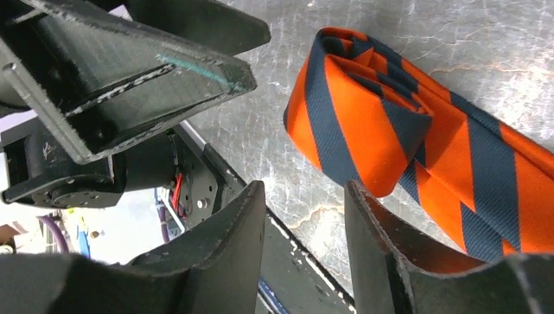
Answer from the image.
Which is farther out, the spot at (47, 189) or the spot at (415, 112)? Probably the spot at (47, 189).
Tell me how far into the scene the spot at (316, 66) sits, measured from the camera. Looks like 17.6 cm.
What's the distance from my viewpoint to the spot at (181, 240)? Depth: 9.1 cm.
Which is more close to camera, the spot at (1, 114) or the spot at (380, 265)? I'd say the spot at (380, 265).
is the spot at (167, 161) further away than 97 cm from cam no
